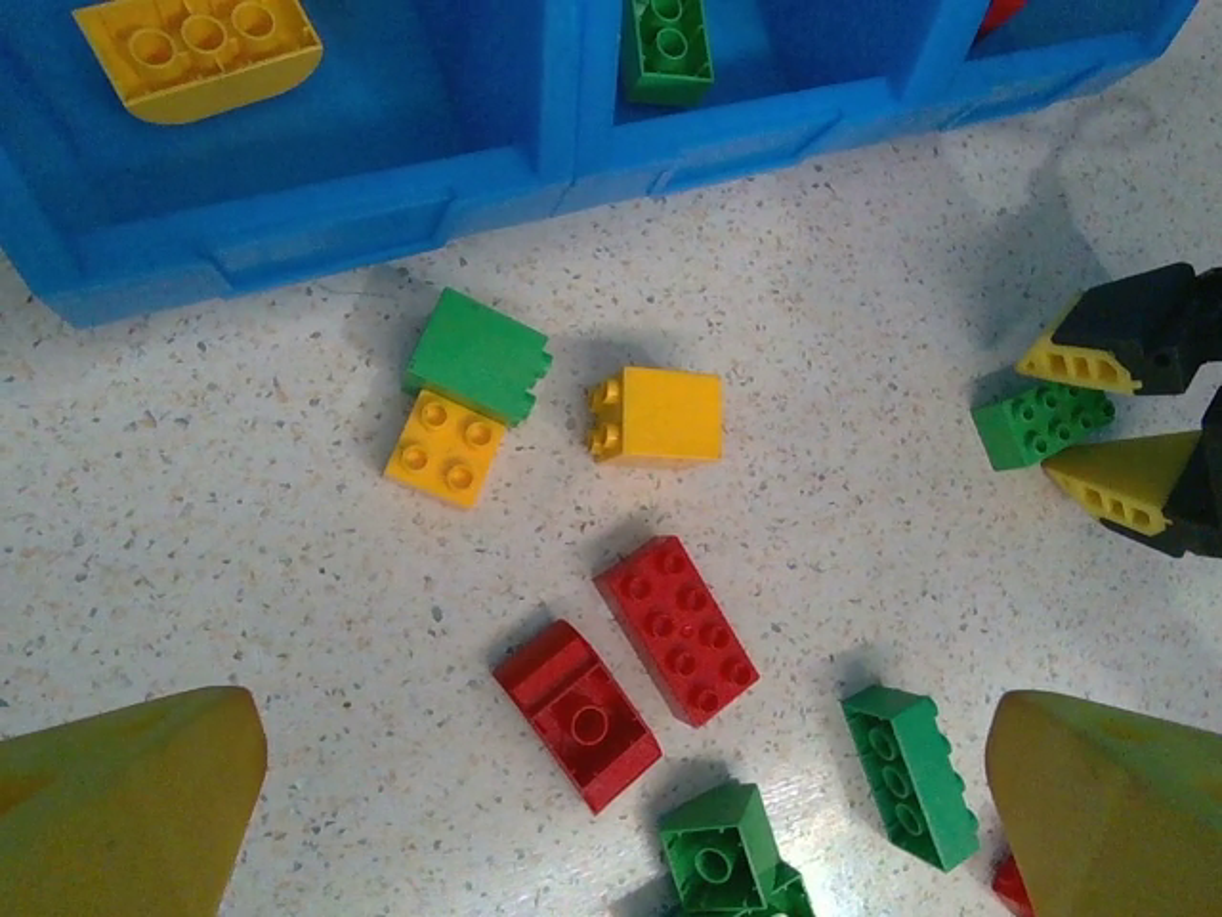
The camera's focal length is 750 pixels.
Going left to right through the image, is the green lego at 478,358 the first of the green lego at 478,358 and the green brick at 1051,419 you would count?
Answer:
yes
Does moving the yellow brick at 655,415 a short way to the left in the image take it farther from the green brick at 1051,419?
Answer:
yes
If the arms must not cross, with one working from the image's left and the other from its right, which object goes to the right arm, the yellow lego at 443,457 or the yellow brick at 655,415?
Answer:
the yellow brick
